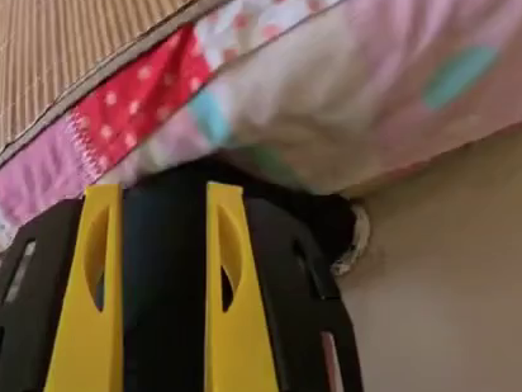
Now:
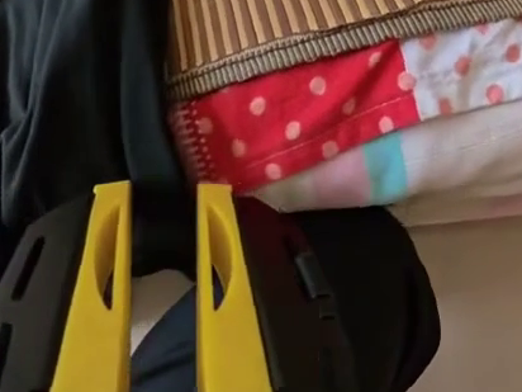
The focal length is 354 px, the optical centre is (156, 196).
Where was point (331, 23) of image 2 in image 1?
[147, 29]
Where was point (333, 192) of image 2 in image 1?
[178, 147]
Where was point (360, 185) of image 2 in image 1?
[195, 136]
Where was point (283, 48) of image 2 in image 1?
[118, 56]
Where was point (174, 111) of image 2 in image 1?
[64, 119]
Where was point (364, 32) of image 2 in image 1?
[167, 27]
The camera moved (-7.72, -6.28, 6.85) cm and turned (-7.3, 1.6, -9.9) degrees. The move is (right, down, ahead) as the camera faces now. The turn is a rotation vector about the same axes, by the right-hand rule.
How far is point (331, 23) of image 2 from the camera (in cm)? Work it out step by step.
Same point in image 1: (147, 29)
Lens distortion: too large to triangulate
Estimated depth: about 15.3 cm
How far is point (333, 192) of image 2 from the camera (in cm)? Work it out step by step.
Same point in image 1: (178, 147)
Lens distortion: too large to triangulate
Estimated depth: about 17.4 cm
